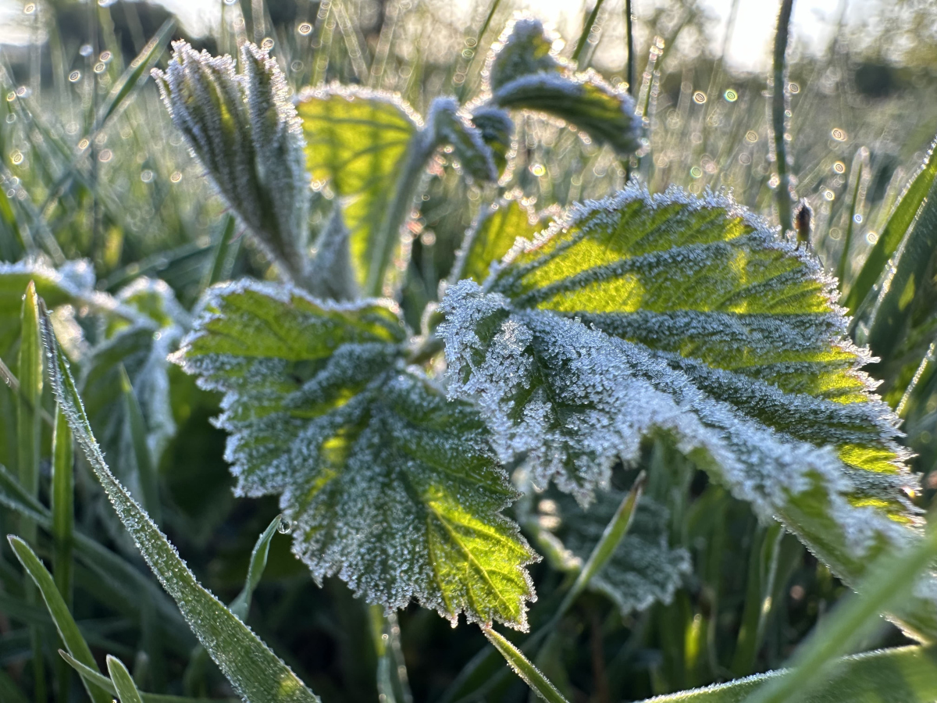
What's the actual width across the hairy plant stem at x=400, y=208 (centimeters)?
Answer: It's about 0.3 cm across.
